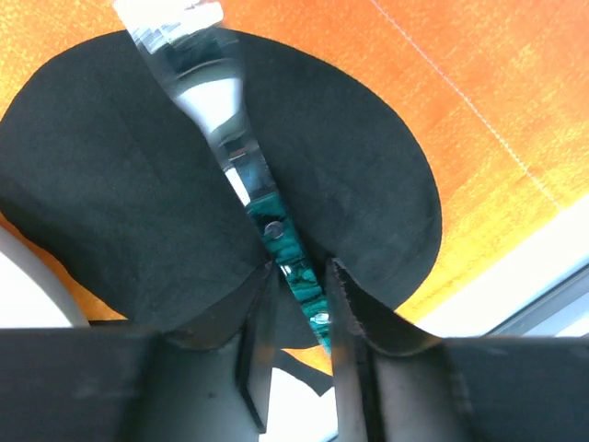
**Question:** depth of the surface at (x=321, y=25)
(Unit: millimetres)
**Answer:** About 108 mm

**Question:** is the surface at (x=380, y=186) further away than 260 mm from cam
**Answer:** No

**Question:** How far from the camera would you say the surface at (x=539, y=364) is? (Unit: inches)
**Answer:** About 1.3 in

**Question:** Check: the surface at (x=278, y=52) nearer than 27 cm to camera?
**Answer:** Yes

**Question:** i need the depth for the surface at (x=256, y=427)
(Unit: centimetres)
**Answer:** About 7.7 cm

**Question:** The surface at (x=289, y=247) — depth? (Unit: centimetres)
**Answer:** About 13.7 cm

